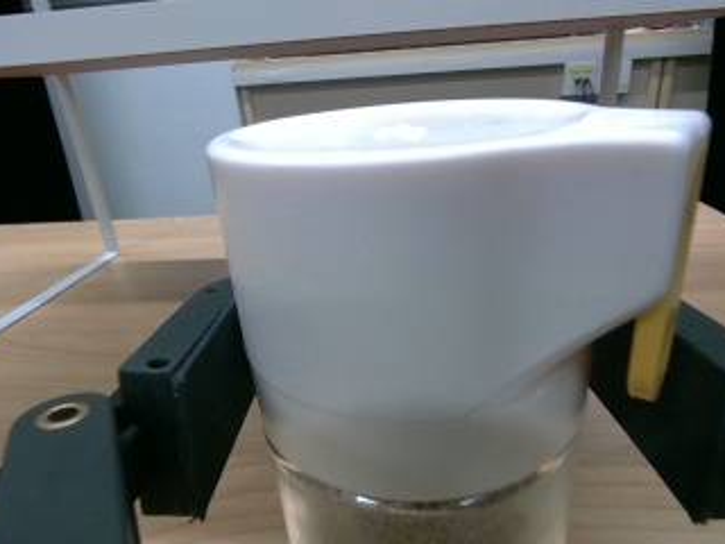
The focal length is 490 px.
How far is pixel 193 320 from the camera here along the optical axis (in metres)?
0.080

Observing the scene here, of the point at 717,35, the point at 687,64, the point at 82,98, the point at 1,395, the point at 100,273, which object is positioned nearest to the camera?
the point at 1,395

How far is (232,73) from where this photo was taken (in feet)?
4.261

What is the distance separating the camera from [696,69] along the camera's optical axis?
1129 millimetres

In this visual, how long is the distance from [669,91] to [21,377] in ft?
4.539

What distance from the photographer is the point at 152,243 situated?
1.480 ft

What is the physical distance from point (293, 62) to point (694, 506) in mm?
1337

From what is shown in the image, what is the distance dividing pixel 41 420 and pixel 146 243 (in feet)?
1.388

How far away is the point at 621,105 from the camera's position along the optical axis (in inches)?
47.10

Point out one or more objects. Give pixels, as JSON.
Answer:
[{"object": "white cap", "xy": [447, 248]}]

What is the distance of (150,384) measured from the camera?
0.218 feet

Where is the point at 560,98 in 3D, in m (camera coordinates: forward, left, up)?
(1.187, -0.488, 0.426)

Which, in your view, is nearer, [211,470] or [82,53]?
[211,470]

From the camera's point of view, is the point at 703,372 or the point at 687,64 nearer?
the point at 703,372

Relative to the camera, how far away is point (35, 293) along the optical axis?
1.211 feet

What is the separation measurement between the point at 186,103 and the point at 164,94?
68mm

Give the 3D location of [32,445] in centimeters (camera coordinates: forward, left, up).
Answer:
(5.8, 3.8, -2.0)

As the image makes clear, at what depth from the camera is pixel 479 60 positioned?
1162mm
